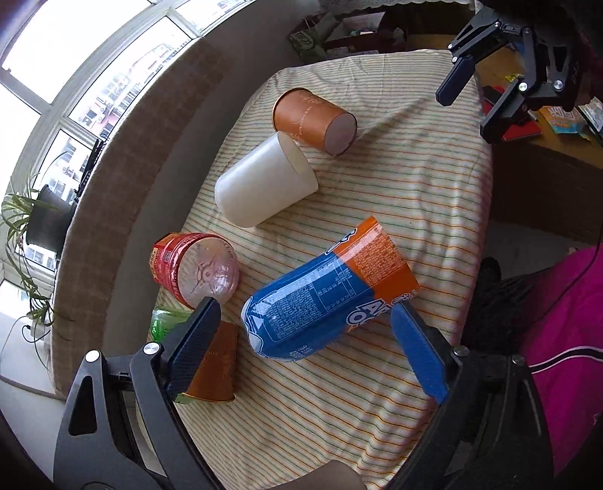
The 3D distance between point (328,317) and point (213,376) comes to 13.1 cm.
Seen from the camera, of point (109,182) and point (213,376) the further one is point (109,182).
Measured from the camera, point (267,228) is 26.3 cm away.
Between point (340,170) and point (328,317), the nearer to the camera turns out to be point (328,317).
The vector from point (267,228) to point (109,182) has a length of 33.9 cm.
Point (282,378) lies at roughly 18.9 cm from the camera.
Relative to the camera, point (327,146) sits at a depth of 22.6 cm.
